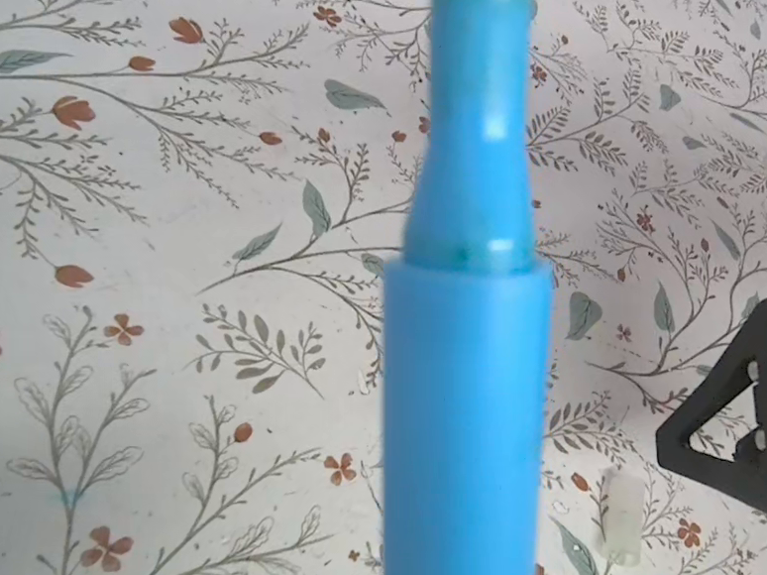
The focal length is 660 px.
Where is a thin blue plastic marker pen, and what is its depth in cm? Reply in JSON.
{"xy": [467, 285], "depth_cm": 5.3}
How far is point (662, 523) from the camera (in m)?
0.316
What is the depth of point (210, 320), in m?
0.261
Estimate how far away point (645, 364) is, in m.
0.357
